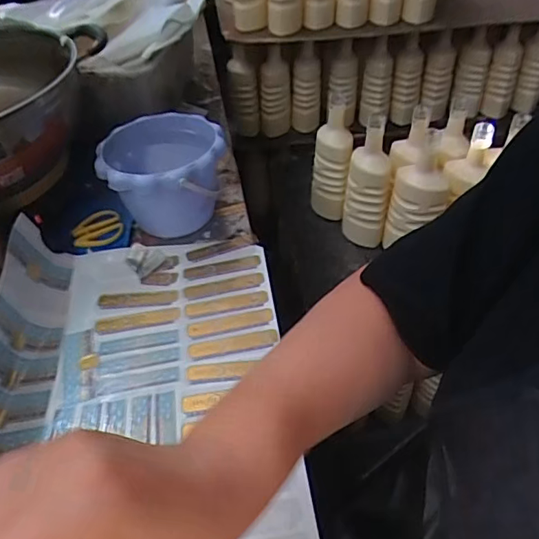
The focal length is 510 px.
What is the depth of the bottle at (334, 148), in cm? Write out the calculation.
Opposite edges: (341, 92), (323, 218)
Physical size ≈ 26.5 cm
Size in the image = √((341 - 323)² + (218 - 92)²) = 127 px
Distance = focal length · physical size / size in the image = 510 · 26.5 / 127 = 106.4 cm
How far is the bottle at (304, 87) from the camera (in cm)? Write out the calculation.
Opposite edges: (307, 41), (305, 133)
Physical size ≈ 26.4 cm
Size in the image = √((307 - 305)² + (133 - 41)²) = 92 px
Distance = focal length · physical size / size in the image = 510 · 26.4 / 92 = 146.3 cm
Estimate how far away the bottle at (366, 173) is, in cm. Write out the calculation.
Opposite edges: (379, 113), (360, 246)
Physical size ≈ 25.7 cm
Size in the image = √((379 - 360)² + (246 - 113)²) = 134 px
Distance = focal length · physical size / size in the image = 510 · 25.7 / 134 = 97.8 cm
